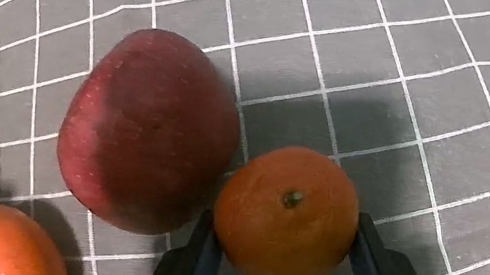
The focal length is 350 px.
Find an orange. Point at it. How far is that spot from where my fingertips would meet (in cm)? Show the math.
Where the fingertips would meet: at (287, 231), depth ≈ 12.9 cm
Orange: at (288, 211), depth ≈ 9.0 cm
Ahead = object depth - fingertip depth = 9.0 - 12.9 = -3.9 cm
Right of the fingertips ≈ 0.0 cm
Down from the fingertips ≈ -1.6 cm
Straight-line distance = √(ahead² + right² + down²) = √((-3.9)² + 0.0² + (-1.6)²) = 4.2 cm
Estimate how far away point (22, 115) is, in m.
0.159
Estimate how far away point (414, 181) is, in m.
0.149
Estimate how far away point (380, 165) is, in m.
0.153
